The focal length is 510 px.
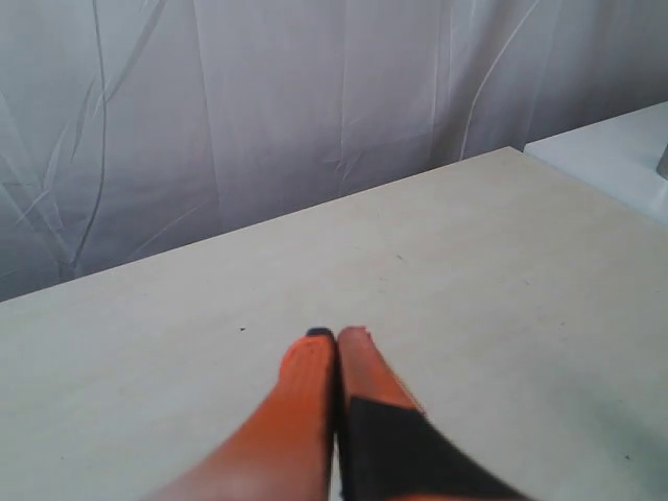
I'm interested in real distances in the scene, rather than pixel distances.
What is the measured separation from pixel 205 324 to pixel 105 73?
0.369m

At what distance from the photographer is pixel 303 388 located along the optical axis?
0.088 meters

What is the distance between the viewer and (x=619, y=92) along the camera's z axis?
138.2 centimetres

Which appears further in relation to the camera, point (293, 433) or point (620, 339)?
point (620, 339)

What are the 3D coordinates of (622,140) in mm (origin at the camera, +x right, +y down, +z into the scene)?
(632, -189, 1130)

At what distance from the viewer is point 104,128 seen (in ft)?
2.452

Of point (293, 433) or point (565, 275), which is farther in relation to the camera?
point (565, 275)

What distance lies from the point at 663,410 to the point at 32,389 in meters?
0.683

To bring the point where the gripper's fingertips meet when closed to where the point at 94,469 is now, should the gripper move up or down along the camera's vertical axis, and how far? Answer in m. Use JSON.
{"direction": "down", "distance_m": 0.195}

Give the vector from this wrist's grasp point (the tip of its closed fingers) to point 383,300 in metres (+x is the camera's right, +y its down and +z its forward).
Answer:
(0.068, 0.066, 0.572)

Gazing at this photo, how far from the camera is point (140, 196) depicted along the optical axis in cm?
83.6

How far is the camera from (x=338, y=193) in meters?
1.060

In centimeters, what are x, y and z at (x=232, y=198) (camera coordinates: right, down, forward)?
(-18.1, -5.2, 92.8)

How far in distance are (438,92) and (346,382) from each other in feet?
3.352

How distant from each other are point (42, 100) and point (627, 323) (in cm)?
82.4

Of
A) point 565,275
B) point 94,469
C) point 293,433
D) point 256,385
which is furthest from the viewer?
point 565,275

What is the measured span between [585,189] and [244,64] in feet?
2.151

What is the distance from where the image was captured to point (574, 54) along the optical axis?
47.13 inches

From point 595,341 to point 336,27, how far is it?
60.6 centimetres

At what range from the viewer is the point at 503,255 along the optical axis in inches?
31.02

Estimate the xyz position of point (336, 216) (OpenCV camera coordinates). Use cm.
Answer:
(0.7, -1.8, 85.4)

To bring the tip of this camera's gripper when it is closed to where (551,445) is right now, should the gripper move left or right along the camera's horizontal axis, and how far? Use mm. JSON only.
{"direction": "right", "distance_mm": 221}

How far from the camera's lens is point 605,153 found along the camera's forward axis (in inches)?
42.26

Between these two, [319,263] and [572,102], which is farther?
[572,102]

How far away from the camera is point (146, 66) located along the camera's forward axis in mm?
730

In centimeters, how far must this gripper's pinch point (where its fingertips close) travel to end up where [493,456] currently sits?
46.7

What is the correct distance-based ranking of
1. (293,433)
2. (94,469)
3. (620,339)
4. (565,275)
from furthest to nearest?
(565,275), (620,339), (94,469), (293,433)
